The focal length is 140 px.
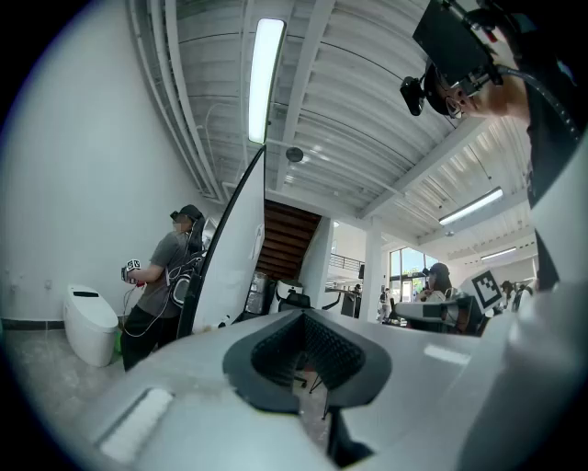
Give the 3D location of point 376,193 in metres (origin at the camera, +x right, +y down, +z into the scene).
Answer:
(1.357, -0.766, 2.141)

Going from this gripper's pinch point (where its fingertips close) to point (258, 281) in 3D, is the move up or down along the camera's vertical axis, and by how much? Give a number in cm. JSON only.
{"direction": "down", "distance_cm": 84.9}

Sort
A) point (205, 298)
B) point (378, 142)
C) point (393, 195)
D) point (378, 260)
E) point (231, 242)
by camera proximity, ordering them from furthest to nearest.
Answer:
point (378, 260) → point (393, 195) → point (378, 142) → point (231, 242) → point (205, 298)

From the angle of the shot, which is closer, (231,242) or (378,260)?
(231,242)

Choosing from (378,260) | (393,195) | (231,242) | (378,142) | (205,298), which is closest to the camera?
(205,298)

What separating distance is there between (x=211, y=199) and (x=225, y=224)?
2925 millimetres

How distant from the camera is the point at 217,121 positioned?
4.770ft

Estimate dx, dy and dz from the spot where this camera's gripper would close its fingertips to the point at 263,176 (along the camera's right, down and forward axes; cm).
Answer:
(-19.7, -39.8, 61.1)

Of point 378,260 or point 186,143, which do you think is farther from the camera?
point 378,260

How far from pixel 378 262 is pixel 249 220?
2.476 m

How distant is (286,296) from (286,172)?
232.4cm

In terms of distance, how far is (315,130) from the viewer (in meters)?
1.439

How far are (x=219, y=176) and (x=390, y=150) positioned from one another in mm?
2863

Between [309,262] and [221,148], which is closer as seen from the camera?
[221,148]

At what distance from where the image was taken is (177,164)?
5.241 ft

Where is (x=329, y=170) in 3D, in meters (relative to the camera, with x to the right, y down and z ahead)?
(0.489, -1.027, 1.961)

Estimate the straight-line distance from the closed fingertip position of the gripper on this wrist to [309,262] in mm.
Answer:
3066

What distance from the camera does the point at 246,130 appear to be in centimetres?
129.7

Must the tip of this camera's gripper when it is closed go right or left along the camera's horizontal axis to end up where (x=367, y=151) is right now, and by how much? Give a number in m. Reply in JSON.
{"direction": "right", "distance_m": 0.887}

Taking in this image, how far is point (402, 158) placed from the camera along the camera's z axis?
1412 mm

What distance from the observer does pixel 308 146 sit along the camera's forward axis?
1686mm

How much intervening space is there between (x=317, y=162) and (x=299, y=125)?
58.6 cm

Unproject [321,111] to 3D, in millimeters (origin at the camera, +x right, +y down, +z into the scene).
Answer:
(259, -1375, 1191)

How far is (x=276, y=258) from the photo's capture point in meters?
3.586

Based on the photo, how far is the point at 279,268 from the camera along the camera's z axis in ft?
12.063

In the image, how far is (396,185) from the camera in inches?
69.14

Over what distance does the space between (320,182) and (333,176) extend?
273mm
